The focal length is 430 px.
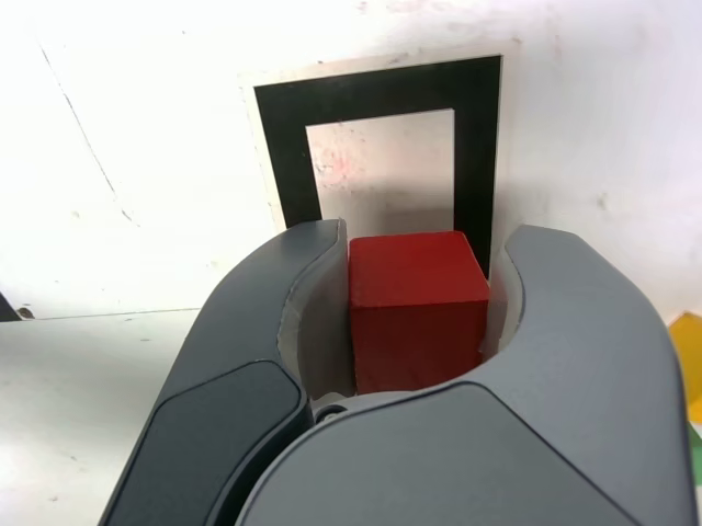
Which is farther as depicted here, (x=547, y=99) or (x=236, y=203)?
(x=236, y=203)

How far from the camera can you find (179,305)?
23.8 centimetres

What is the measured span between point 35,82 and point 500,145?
7.67 inches

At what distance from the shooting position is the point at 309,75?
0.553 feet

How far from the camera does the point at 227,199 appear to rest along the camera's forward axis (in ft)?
0.659

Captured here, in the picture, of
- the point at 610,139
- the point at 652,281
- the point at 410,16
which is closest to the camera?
the point at 410,16

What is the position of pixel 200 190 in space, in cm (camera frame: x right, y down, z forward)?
(-6.8, -3.4, 19.8)

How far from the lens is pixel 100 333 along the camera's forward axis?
253 millimetres

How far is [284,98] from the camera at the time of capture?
0.174 m

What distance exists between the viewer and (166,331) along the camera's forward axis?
0.250 meters

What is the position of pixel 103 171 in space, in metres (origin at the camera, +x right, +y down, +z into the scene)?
(-0.112, -0.042, 0.195)

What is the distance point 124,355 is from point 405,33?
23.8 centimetres

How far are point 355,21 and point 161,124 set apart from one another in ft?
0.299

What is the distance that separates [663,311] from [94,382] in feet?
1.126

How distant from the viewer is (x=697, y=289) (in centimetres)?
21.8

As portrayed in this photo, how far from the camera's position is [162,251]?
218 mm

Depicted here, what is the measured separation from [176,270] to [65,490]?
274mm

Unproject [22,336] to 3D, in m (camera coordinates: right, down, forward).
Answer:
(-0.198, 0.045, 0.258)

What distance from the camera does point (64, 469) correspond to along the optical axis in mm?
340

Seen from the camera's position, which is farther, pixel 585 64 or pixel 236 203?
pixel 236 203

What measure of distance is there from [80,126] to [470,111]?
0.544 ft

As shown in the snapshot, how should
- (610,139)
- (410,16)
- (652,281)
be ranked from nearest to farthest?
(410,16)
(610,139)
(652,281)

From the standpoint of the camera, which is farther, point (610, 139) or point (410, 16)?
point (610, 139)
